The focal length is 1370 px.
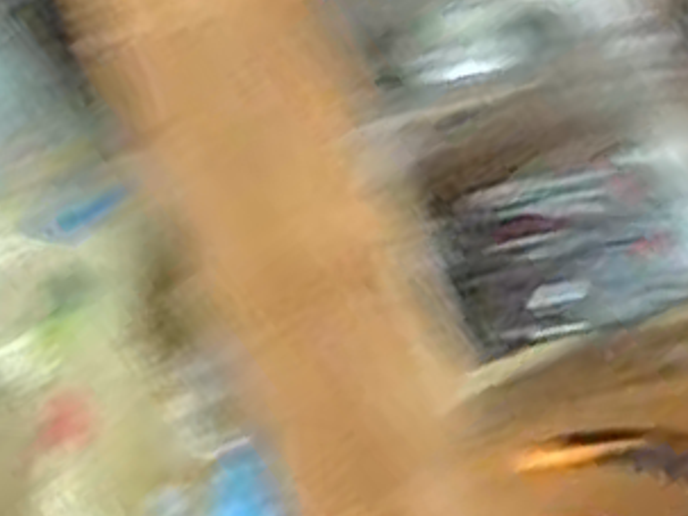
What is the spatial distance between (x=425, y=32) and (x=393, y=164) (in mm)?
88

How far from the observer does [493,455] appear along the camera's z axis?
0.637 m

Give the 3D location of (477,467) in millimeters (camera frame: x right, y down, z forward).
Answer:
(63, 98, 637)

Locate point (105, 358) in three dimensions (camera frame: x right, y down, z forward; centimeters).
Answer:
(-24.1, 10.1, 141.5)

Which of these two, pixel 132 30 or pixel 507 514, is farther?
pixel 132 30

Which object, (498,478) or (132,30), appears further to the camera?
(132,30)

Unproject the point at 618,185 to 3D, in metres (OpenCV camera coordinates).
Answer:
(0.130, -0.034, 0.639)

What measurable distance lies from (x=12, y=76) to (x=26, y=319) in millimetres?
265

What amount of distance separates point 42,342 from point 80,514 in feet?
0.601

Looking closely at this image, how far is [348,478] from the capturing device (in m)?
0.658

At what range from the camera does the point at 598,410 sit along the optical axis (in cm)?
63.4

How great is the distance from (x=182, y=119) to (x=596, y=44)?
22.0 cm

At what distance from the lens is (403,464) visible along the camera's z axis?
25.63 inches

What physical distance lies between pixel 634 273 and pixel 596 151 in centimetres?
6.1

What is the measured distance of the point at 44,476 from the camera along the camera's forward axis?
142.6cm

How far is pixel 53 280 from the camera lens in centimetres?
139.6

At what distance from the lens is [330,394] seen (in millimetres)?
673

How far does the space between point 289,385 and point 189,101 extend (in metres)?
0.156

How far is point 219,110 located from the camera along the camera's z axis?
70.4cm

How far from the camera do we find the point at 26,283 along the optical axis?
4.573ft
